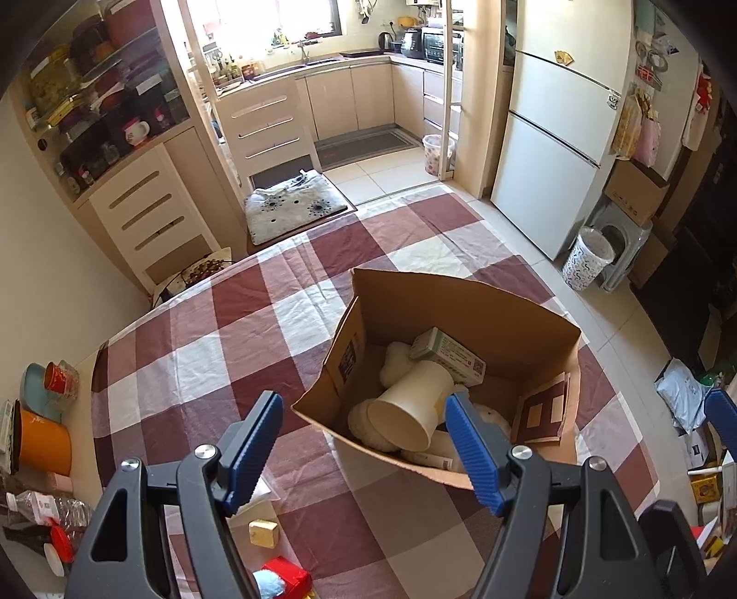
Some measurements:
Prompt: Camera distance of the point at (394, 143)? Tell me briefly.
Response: Close to 206.6 cm.

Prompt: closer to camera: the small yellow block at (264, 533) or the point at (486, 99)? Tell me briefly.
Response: The small yellow block at (264, 533), I think.

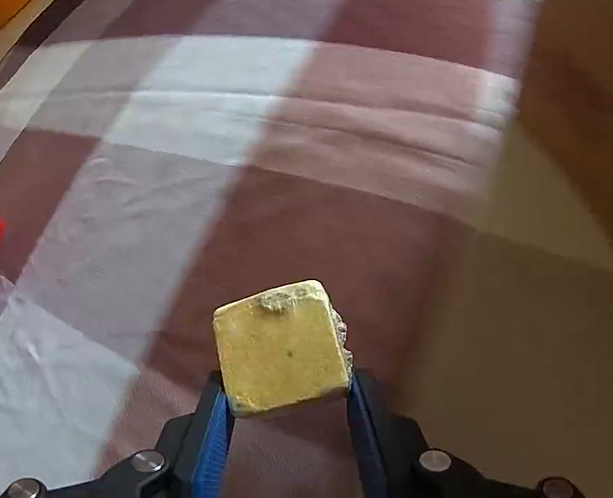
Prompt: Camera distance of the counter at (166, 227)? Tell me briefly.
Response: Close to 19.6 cm.

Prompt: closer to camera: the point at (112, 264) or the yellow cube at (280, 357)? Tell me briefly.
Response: The yellow cube at (280, 357), I think.

